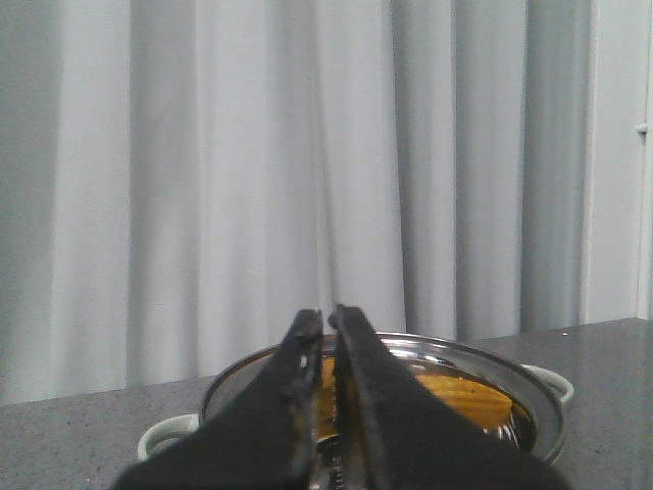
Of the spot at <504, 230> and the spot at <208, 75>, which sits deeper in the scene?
spot at <504, 230>
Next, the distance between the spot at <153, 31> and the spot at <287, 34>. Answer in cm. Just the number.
18
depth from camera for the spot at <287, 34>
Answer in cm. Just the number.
70
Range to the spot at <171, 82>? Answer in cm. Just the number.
69
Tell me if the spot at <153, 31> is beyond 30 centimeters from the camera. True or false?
True
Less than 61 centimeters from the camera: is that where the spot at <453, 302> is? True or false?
False
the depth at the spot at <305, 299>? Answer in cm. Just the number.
74
